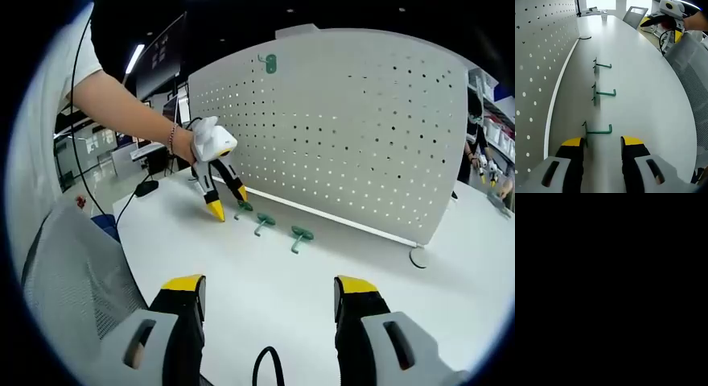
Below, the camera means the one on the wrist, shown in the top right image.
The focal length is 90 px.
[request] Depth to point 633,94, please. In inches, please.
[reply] roughly 6.6in
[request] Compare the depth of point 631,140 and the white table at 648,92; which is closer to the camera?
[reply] point 631,140
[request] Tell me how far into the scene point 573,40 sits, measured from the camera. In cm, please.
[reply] roughly 23.9cm
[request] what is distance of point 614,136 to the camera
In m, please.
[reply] roughly 0.125m
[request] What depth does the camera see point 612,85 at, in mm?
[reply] roughly 174mm
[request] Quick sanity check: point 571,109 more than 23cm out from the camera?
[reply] nope
